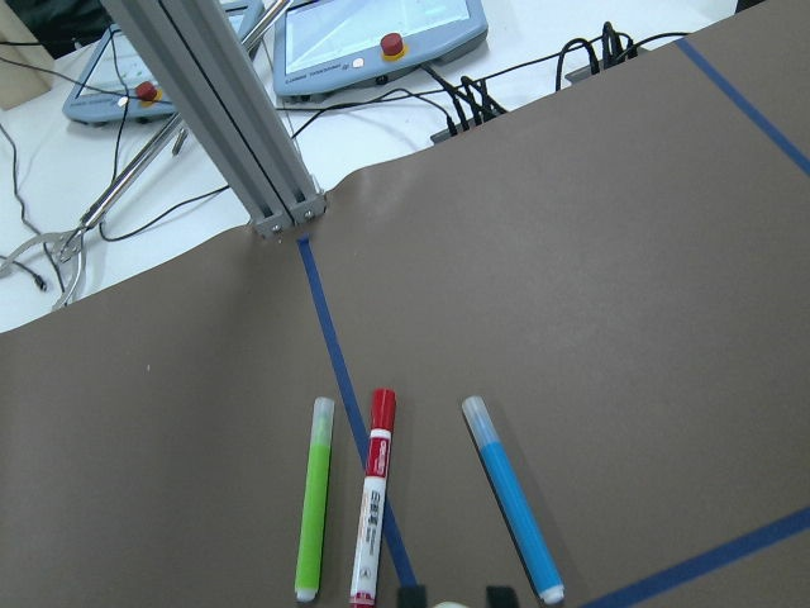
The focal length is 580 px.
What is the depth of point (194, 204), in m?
0.765
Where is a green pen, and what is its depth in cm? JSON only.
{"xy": [311, 502], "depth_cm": 40.2}
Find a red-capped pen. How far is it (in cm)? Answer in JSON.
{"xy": [375, 502], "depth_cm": 39.0}
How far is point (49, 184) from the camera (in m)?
0.862
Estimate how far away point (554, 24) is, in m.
0.770
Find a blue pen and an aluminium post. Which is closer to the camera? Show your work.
Blue pen: at (510, 497), depth ≈ 37.2 cm
Aluminium post: at (241, 122), depth ≈ 44.8 cm
Comparison: 37.2 < 44.8
Answer: blue pen
